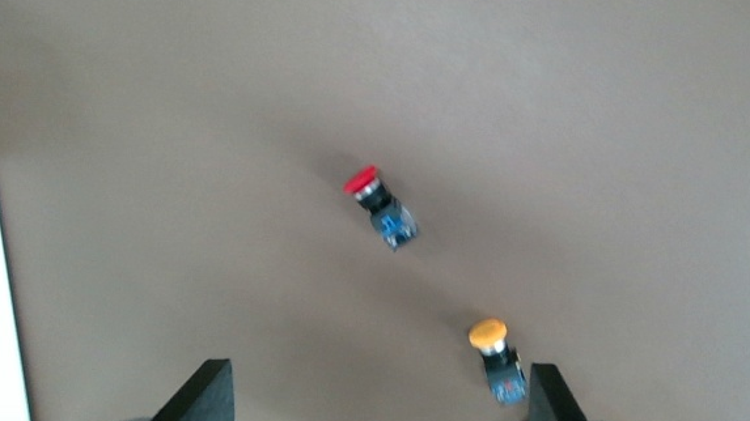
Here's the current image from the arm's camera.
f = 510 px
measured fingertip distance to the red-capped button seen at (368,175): 32.0 centimeters
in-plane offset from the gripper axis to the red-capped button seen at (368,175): 3.4 centimeters left, then 3.8 centimeters up
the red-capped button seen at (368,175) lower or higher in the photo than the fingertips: higher
